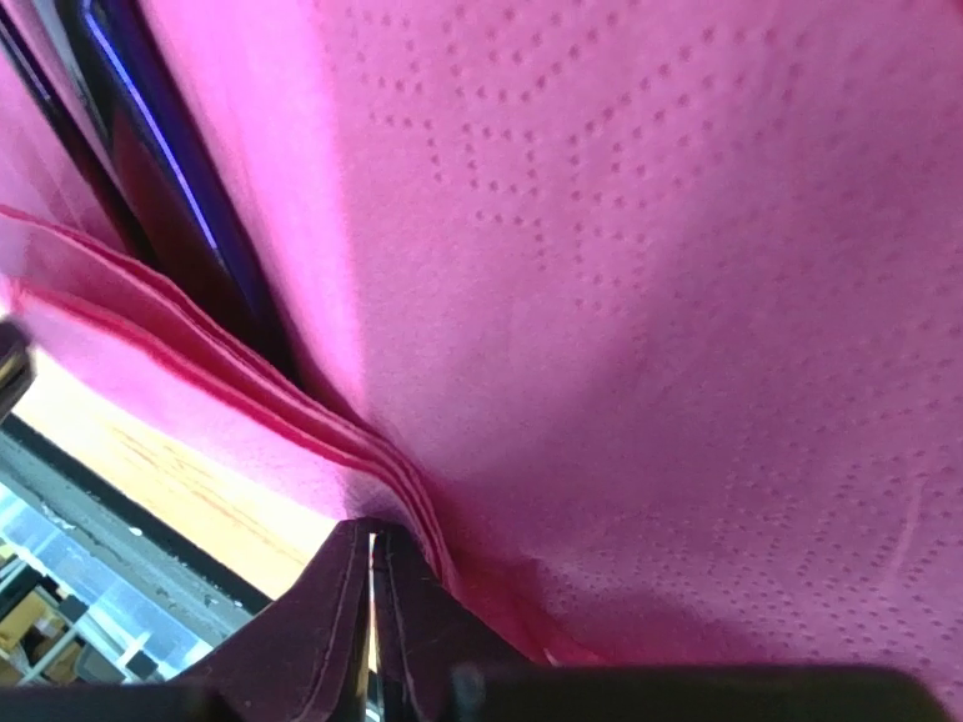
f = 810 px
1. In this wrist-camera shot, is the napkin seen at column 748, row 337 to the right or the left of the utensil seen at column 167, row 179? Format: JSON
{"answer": "right"}
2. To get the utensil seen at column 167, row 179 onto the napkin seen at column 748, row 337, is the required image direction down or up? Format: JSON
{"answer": "down"}
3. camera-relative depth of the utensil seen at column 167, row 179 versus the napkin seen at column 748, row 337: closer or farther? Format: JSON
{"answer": "farther"}
